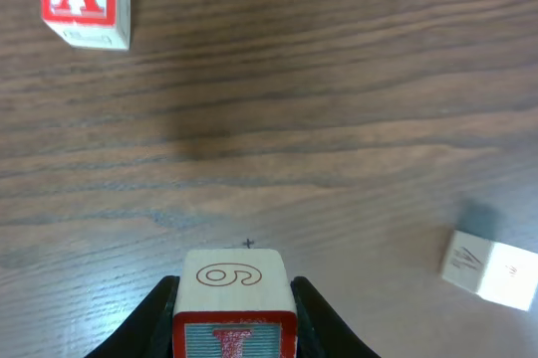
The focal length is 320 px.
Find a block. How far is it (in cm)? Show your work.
Location: (235, 308)
Endpoints: (175, 303), (294, 303)
Size in pixels = 294 - 175 = 119 px
Physical size ≈ 2.9 cm
Depth = focal length · physical size / size in pixels = 320 · 2.9 / 119 = 7.8 cm
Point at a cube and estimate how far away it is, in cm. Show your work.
Location: (490, 268)
Endpoints: (483, 298), (500, 243)
Size in pixels = √((500 - 483)² + (298 - 243)²) = 58 px
Physical size ≈ 3.0 cm
Depth = focal length · physical size / size in pixels = 320 · 3.0 / 58 = 16.6 cm
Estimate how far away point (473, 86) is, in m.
0.190
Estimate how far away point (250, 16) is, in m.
0.172
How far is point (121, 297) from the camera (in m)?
0.175
